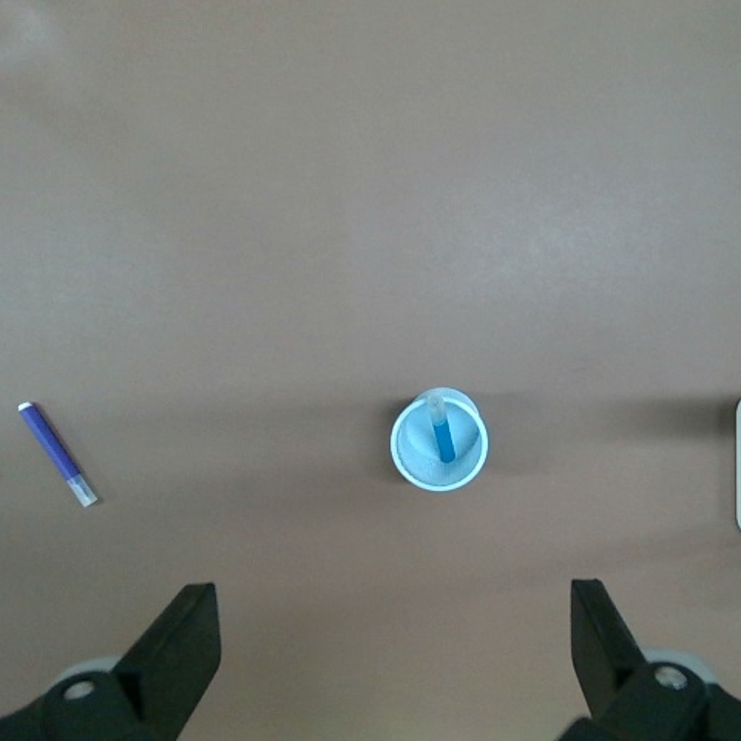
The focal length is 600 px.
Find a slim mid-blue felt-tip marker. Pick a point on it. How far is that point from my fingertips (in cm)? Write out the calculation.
Where the fingertips would meet: at (394, 590), depth ~ 16.4 cm
Slim mid-blue felt-tip marker: at (37, 423), depth ~ 65.4 cm
Forward = object depth - fingertip depth = 65.4 - 16.4 = 49.0 cm
Right of the fingertips ~ -42.7 cm
Down from the fingertips ~ -0.4 cm
Straight-line distance = sqrt(forward**2 + right**2 + down**2) = sqrt(49.0**2 + (-42.7)**2 + (-0.4)**2) = 65.0 cm
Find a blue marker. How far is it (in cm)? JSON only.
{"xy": [436, 405], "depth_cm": 55.6}
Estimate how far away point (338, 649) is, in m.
0.68
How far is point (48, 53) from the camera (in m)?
0.62
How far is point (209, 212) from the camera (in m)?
0.63
